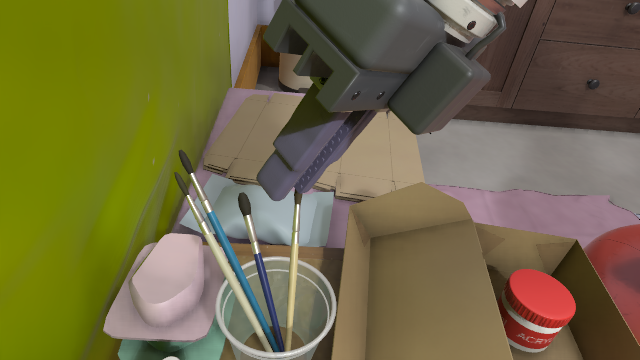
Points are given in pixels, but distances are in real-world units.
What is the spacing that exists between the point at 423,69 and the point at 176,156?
16.21 inches

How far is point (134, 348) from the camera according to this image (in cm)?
27.7

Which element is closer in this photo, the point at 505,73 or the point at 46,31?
the point at 46,31

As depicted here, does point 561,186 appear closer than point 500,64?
Yes

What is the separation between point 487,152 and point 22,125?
1.231 metres

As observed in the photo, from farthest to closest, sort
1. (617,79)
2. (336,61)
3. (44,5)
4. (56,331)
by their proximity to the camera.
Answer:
(617,79), (56,331), (44,5), (336,61)

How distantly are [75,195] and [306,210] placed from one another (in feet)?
0.773

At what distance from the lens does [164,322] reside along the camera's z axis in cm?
26.5

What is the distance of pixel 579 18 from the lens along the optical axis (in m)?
1.192

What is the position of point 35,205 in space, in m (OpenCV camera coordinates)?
(-0.161, 0.014, 0.221)

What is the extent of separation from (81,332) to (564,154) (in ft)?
4.583

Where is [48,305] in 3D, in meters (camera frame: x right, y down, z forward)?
(-0.169, 0.078, 0.243)

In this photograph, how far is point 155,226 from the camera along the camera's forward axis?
448mm

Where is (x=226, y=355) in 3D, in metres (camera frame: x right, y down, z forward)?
(-0.067, 0.126, 0.282)

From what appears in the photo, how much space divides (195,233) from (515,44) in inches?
47.63

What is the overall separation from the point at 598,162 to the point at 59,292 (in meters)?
1.458

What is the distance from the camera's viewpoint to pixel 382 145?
0.617 meters

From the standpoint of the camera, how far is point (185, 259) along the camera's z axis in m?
0.289

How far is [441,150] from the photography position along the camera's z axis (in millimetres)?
1210

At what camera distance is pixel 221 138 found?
0.585 metres

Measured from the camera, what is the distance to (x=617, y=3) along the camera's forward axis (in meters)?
1.170

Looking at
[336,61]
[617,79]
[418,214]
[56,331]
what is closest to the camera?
[336,61]

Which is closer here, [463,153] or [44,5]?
[44,5]
